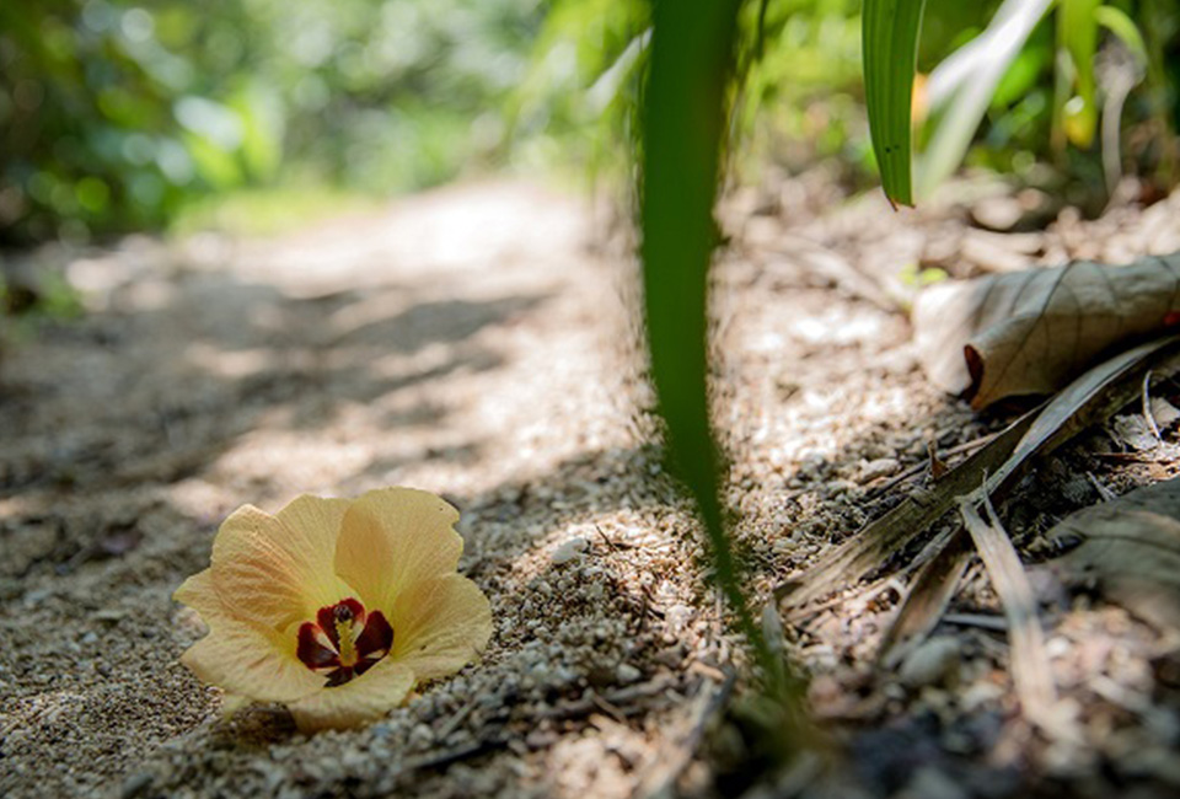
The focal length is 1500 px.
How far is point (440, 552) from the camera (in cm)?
40.7
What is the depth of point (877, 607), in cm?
37.5
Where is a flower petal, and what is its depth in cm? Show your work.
Location: (250, 661)
Edges: (196, 643), (321, 687)
Size in pixels = √((321 - 196)² + (687 - 643)²) = 133 px
True size ≈ 3.4 cm
Distance from the camera = focal length · true size / size in pixels = 1500 · 3.4 / 133 = 38.3 cm
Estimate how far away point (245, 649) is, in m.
0.388
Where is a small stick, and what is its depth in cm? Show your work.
Location: (1149, 407)
Edges: (1147, 370), (1157, 440)
Size in pixels = √((1157 - 1147)² + (440 - 370)²) = 71 px
True size ≈ 2.0 cm
Distance from the camera = focal length · true size / size in pixels = 1500 · 2.0 / 71 = 42.3 cm
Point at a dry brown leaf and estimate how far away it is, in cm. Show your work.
Location: (1015, 611)
Edges: (979, 493), (1050, 727)
Size in pixels = √((1050 - 979)² + (727 - 493)²) = 245 px
True size ≈ 5.6 cm
Distance from the camera = focal length · true size / size in pixels = 1500 · 5.6 / 245 = 34.3 cm
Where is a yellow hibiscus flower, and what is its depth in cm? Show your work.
Location: (337, 606)
Edges: (182, 655), (475, 584)
Size in pixels = √((475 - 182)² + (655 - 584)²) = 301 px
True size ≈ 8.1 cm
Distance from the camera = focal length · true size / size in pixels = 1500 · 8.1 / 301 = 40.4 cm
